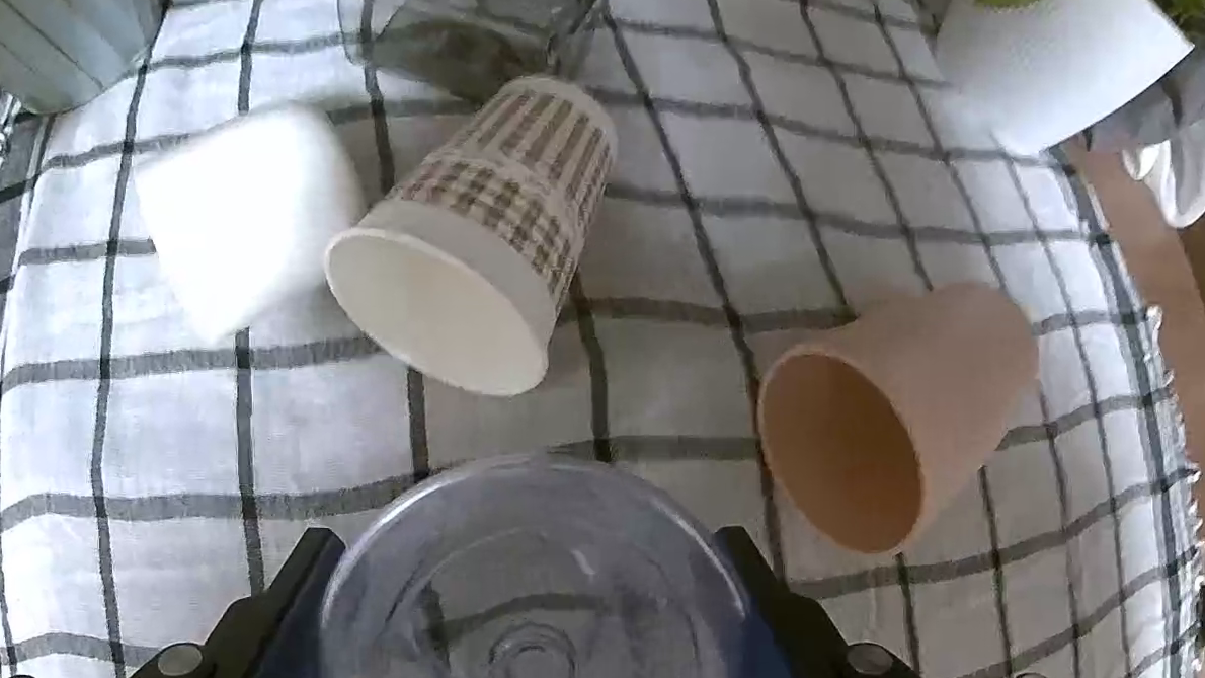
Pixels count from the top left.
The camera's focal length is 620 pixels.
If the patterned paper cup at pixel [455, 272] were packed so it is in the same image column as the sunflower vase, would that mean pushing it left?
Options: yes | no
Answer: yes
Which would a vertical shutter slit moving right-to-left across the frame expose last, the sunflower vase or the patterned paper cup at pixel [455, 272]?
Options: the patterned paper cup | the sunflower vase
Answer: the sunflower vase
